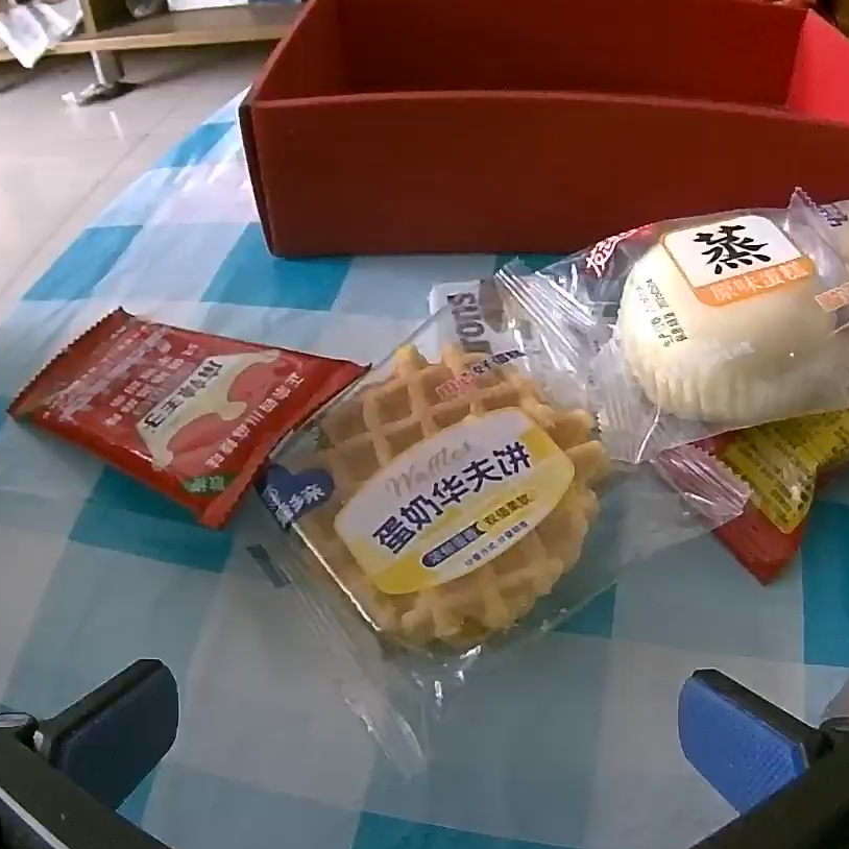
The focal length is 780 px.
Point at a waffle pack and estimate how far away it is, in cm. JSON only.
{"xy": [446, 501], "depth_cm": 18.4}
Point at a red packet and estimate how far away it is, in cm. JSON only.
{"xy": [186, 417], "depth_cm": 21.2}
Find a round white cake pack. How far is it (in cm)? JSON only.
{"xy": [728, 334], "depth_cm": 17.8}
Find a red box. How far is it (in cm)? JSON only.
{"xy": [572, 177], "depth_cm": 26.4}
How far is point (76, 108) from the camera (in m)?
1.08
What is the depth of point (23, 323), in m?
0.29
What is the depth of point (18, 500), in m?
0.24
